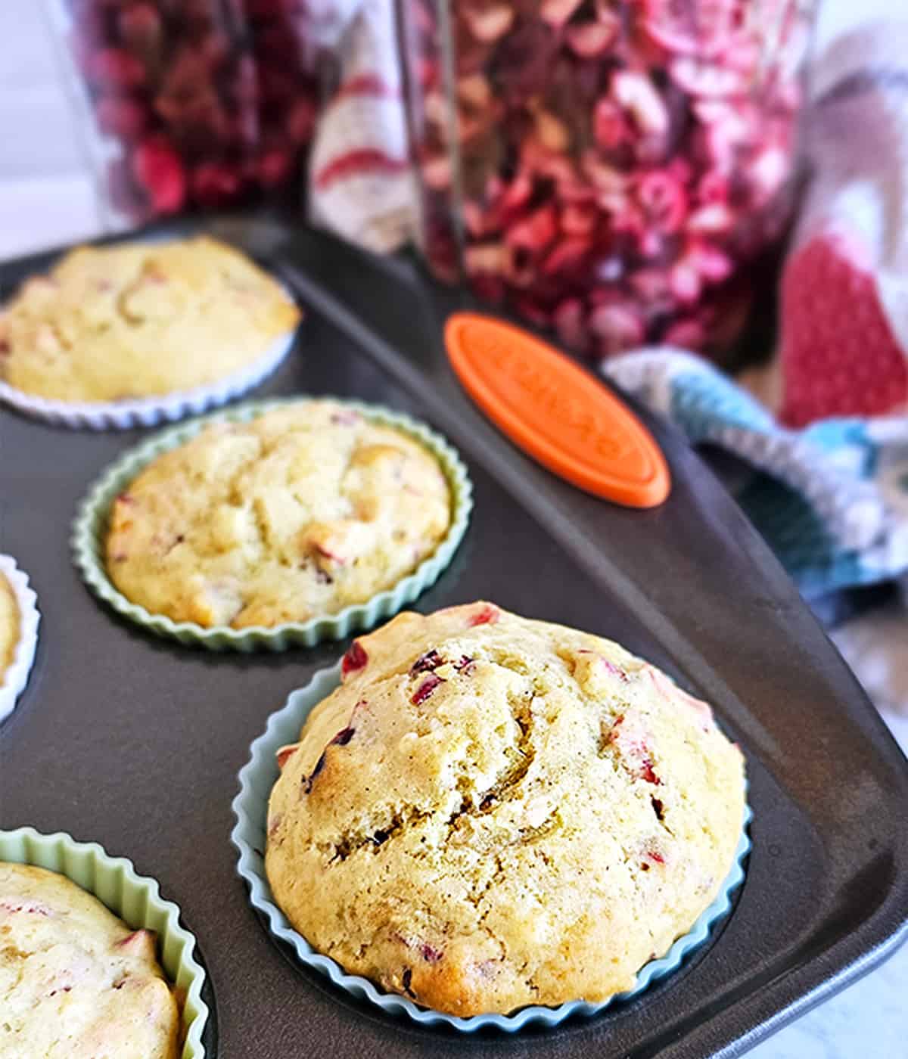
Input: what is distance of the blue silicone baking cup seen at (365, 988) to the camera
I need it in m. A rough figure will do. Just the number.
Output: 0.24
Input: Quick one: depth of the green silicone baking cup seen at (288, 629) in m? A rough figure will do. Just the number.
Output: 0.29
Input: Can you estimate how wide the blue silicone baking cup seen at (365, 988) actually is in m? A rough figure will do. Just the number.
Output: 0.07
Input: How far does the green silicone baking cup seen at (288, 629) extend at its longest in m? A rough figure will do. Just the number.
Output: 0.07
